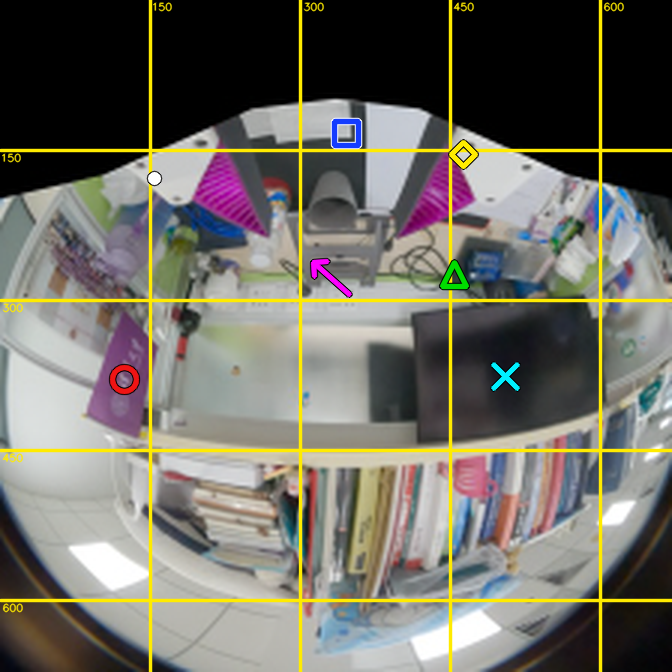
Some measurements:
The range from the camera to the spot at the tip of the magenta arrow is 27.0 inches.
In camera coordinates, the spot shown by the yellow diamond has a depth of 2.4 inches.
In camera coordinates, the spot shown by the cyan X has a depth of 20.0 inches.
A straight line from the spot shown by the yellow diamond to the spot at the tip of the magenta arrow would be 25.5 inches long.
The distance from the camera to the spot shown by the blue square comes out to 13.3 inches.
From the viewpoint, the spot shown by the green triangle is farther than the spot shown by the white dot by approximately 25.0 inches.
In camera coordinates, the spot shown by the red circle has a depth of 12.1 inches.
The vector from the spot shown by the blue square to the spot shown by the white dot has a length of 15.8 inches.
